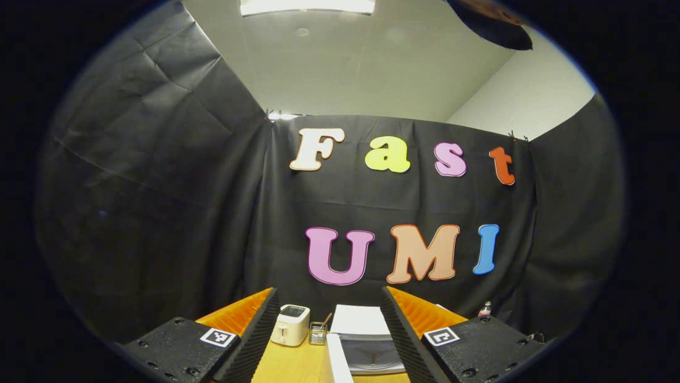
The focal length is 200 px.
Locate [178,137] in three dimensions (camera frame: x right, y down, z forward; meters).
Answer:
(-0.559, -0.222, 0.489)

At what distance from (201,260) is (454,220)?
1.11 m

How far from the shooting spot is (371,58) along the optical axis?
1603 millimetres

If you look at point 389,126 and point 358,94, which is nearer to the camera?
point 389,126

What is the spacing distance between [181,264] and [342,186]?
0.82 metres

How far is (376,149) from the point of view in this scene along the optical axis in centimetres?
105.7

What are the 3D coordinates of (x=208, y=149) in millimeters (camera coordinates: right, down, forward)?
(-538, -202, 668)

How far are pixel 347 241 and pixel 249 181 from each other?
603 millimetres

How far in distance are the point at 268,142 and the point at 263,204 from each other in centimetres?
45.1

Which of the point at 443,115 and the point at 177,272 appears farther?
the point at 443,115

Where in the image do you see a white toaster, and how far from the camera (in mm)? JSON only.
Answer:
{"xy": [289, 325], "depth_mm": 522}

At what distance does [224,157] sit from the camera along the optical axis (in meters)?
0.79

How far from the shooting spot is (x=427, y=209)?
2.827ft

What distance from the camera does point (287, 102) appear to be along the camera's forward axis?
2.33 m

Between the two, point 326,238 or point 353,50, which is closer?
point 326,238

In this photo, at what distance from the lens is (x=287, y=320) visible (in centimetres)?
54.3

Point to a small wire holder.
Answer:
(319, 333)

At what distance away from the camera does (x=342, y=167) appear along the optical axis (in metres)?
1.02

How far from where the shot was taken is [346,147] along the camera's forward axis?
3.508 feet
